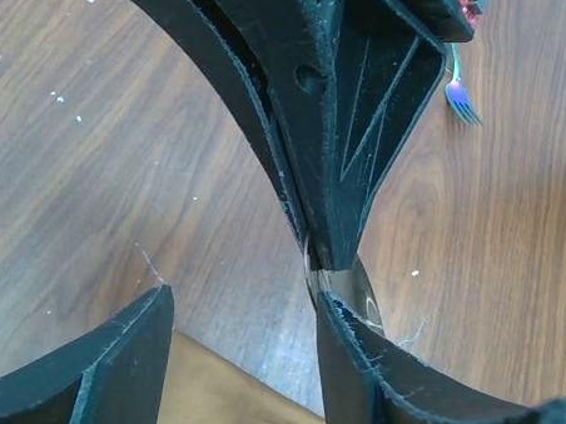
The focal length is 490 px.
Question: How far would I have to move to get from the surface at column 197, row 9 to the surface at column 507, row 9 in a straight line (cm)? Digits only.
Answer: 53.7

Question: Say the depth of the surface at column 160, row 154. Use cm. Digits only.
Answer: 34.5

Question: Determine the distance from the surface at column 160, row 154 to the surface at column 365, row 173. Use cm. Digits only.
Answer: 21.6

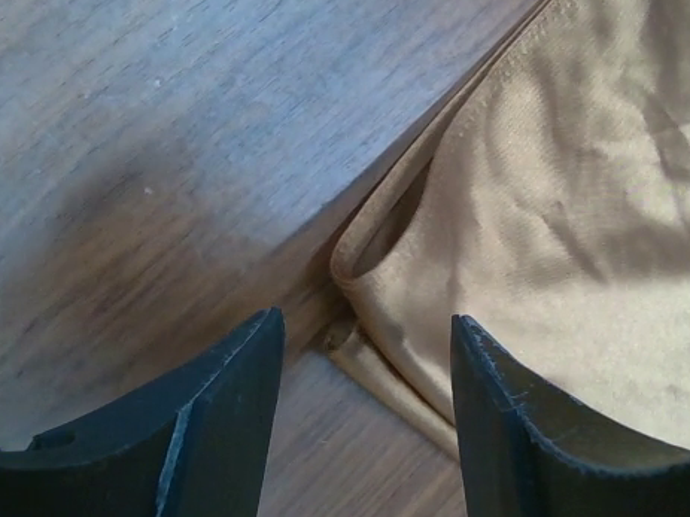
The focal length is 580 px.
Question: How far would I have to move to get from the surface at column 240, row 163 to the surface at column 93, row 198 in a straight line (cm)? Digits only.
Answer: 3.8

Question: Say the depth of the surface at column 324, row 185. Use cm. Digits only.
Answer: 17.4

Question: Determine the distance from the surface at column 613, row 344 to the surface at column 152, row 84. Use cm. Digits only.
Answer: 19.6

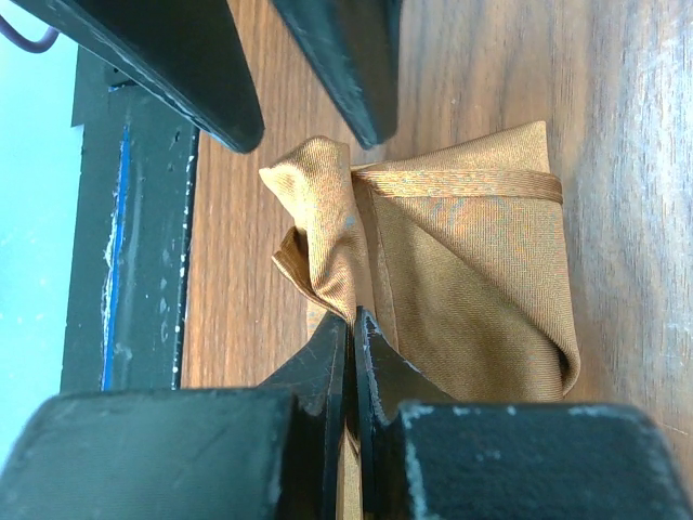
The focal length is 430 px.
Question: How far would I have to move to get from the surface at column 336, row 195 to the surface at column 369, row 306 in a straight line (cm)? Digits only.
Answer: 3.8

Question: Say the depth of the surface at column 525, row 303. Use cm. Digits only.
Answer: 12.5

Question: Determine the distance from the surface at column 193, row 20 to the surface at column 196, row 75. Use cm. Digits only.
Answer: 1.3

